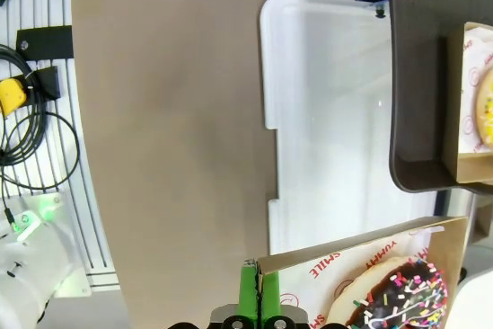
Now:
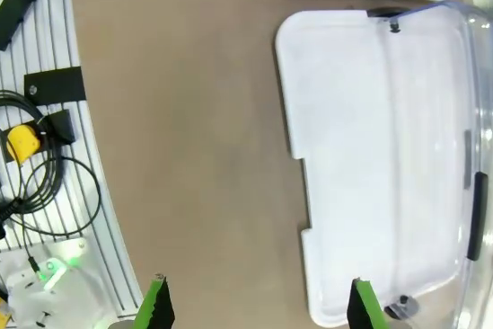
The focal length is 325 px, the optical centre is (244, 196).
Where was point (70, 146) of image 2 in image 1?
[55, 102]
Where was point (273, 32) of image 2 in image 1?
[259, 6]
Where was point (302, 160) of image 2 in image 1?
[275, 131]
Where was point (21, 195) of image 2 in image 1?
[3, 147]
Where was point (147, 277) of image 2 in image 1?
[116, 232]
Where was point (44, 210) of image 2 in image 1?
[24, 163]
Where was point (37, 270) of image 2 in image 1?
[12, 221]
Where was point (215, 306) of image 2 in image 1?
[180, 267]
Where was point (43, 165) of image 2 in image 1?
[27, 119]
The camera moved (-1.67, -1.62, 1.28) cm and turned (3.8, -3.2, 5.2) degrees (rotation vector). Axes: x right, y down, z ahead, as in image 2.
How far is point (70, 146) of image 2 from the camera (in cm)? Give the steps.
Match in image 1: (55, 102)
Lens distortion: too large to triangulate
Estimated depth ≈ 50.4 cm
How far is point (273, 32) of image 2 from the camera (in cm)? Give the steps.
Match in image 1: (259, 6)
Lens distortion: too large to triangulate
Estimated depth ≈ 37.0 cm
